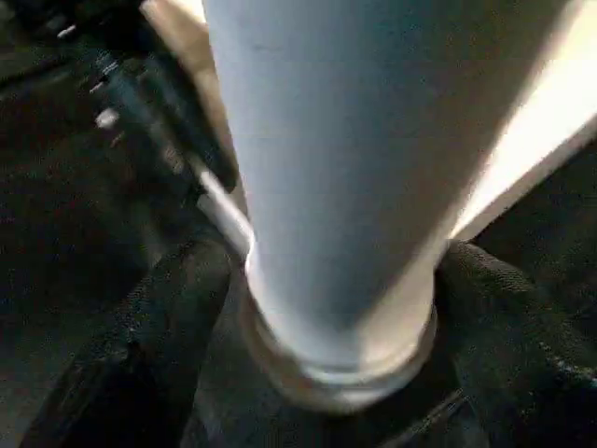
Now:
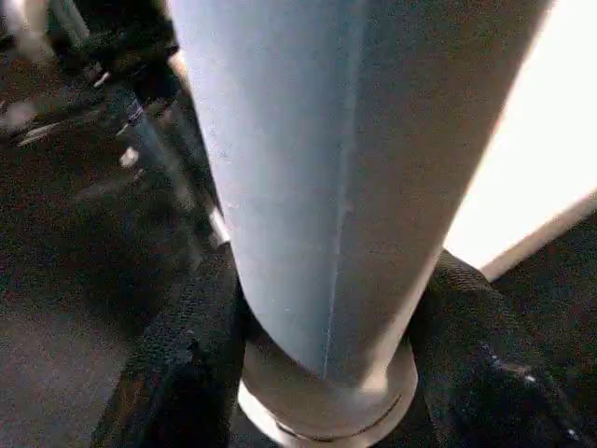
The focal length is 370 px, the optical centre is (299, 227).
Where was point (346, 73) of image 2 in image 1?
moved
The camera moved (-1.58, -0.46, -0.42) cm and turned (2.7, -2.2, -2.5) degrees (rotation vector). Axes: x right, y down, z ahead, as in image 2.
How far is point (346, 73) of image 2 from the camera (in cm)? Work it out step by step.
Same point in image 1: it moved, so can't triangulate
Depth ≈ 4.1 cm
